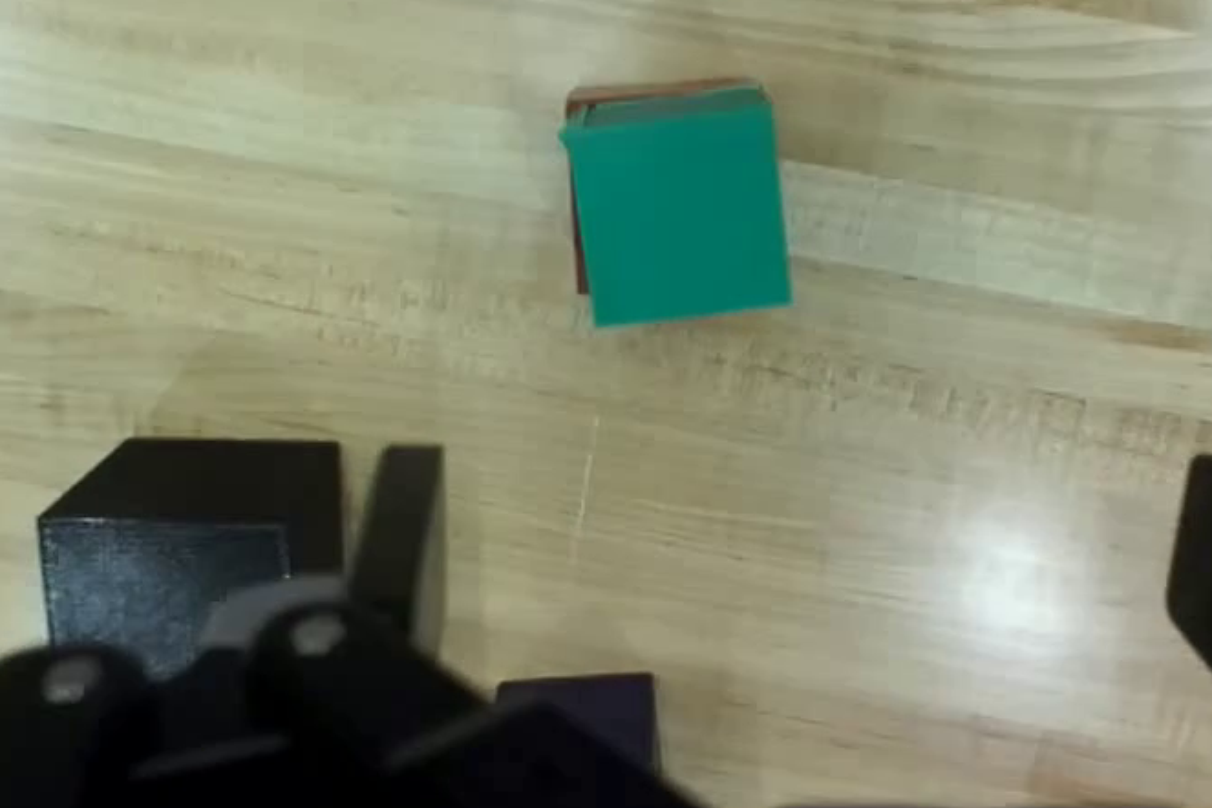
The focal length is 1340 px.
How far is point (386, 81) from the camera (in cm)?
37.9
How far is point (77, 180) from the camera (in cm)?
39.2
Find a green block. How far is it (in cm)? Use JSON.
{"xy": [677, 154], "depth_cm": 31.5}
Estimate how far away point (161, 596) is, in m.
0.349
